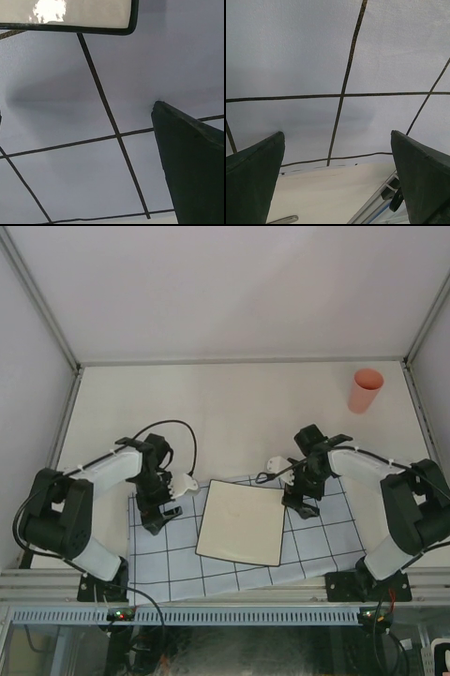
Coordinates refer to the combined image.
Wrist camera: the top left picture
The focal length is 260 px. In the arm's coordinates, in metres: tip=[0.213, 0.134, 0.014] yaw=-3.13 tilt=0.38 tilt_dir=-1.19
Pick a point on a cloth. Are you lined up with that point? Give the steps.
Cloth: at (198, 50)
Going straight down, the gripper lands at: (78, 97)
Gap right in the image: about 0.061 m
Gap up in the image: about 0.035 m
Image right, in the arm's axes = (cos(yaw), sin(yaw)) = (cos(-3.13), sin(-3.13)) = (-1.000, -0.012)
Image up, in the arm's axes = (-sin(yaw), cos(yaw)) = (0.012, -1.000)
Move = gap right * image right + gap up * image up = 0.061 * (-1.000, -0.012) + 0.035 * (0.012, -1.000) = (-0.061, -0.036) m
New position = tip + move = (0.213, 0.134) + (-0.061, -0.036) = (0.152, 0.098) m
Distance to move = sqrt((-0.061)^2 + (-0.036)^2) = 0.071 m
Lined up (within 0.02 m)? 0.071 >= 0.02, so no
